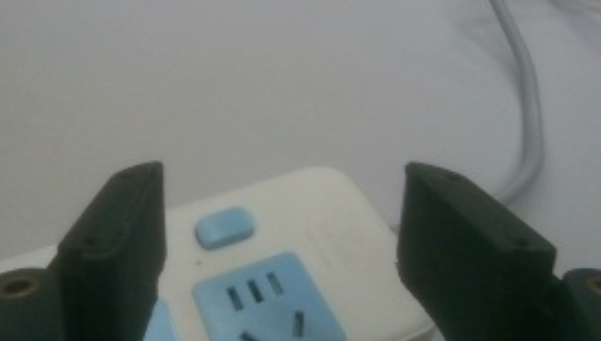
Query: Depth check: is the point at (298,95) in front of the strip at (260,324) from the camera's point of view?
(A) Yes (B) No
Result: B
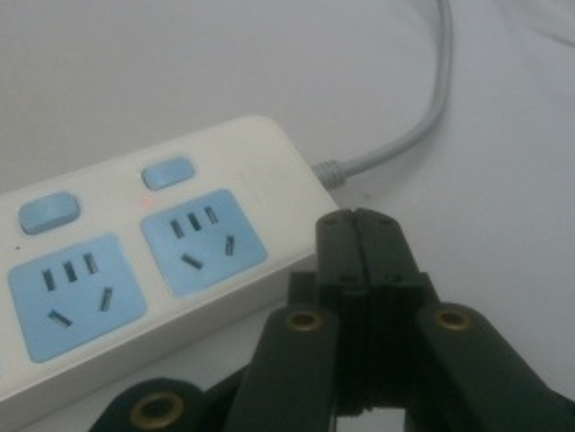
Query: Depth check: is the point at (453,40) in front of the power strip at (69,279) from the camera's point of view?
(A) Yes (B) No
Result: B
